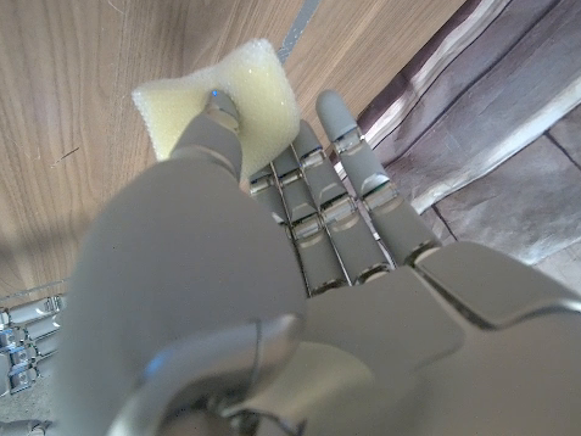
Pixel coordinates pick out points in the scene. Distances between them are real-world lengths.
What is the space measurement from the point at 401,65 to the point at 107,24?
42.1 centimetres

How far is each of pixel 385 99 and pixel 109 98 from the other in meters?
0.441

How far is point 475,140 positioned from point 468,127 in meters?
0.024

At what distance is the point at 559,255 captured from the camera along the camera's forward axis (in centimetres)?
34.4

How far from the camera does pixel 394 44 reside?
1.308ft

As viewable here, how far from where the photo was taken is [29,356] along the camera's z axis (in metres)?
0.319

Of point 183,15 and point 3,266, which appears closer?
point 183,15

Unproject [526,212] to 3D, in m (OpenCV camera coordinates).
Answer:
(0.358, -0.008, 0.383)

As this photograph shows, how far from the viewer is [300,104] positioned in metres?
0.416

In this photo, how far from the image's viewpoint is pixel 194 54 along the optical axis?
10.44 inches

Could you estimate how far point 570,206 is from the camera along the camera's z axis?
35.2cm

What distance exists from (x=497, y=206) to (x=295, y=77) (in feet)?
1.187

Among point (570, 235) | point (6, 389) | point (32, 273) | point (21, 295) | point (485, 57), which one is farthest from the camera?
point (21, 295)

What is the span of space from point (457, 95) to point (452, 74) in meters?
0.031

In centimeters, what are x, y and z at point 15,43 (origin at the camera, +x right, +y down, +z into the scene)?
(-18.2, -10.7, 19.9)

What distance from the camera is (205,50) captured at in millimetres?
267

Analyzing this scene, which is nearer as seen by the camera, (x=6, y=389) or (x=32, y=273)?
(x=6, y=389)

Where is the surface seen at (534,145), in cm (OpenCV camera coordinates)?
(36.8, -10.1, 38.4)

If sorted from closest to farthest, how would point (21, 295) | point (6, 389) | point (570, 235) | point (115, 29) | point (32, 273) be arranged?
point (115, 29) → point (6, 389) → point (570, 235) → point (32, 273) → point (21, 295)

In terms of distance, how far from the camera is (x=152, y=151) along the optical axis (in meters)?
0.355

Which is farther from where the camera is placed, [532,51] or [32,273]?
[32,273]

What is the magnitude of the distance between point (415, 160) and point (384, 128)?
3.36 inches

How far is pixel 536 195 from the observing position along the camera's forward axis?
38.3cm
